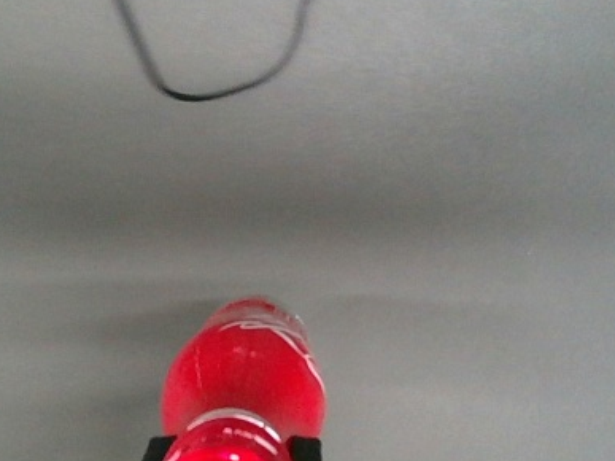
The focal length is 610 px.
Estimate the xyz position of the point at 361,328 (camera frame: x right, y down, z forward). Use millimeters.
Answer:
(32, 59, 367)

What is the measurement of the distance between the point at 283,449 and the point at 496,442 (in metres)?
0.286

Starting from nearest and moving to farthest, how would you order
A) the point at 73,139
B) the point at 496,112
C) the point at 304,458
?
the point at 304,458 → the point at 73,139 → the point at 496,112

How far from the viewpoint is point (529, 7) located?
0.371 meters

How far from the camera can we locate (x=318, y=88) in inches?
14.19

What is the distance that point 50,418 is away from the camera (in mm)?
350

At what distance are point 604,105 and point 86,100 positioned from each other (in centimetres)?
30.4

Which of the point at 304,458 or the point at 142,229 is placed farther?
the point at 142,229

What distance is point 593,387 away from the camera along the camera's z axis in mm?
382

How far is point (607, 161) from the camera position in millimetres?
379

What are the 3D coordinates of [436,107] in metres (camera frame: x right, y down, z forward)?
(0.074, -0.071, 0.367)

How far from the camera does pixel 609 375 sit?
38.3cm

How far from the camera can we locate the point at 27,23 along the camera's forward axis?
13.52 inches

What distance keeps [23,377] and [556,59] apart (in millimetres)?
367

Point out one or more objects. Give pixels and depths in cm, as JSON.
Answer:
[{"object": "bottle", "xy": [243, 375], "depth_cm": 16.9}]

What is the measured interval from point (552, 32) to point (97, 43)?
264 mm

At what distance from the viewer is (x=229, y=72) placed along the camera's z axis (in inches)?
13.98

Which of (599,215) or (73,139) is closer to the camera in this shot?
(73,139)
